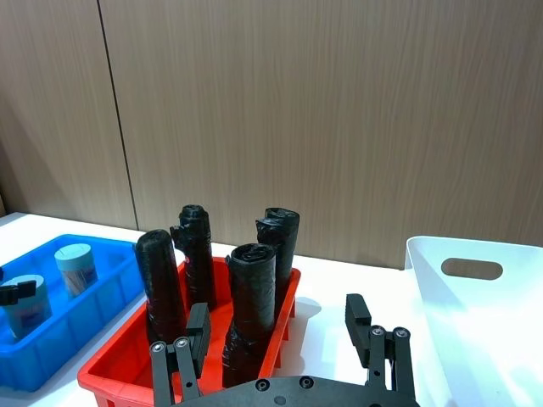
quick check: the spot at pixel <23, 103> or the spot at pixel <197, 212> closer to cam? the spot at pixel <197, 212>
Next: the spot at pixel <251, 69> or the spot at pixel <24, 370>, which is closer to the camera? the spot at pixel <24, 370>
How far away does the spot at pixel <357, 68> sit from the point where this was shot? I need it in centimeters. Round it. roughly 51cm
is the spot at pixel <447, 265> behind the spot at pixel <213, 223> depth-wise no
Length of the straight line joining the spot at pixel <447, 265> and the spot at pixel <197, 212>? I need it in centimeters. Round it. roughly 43cm
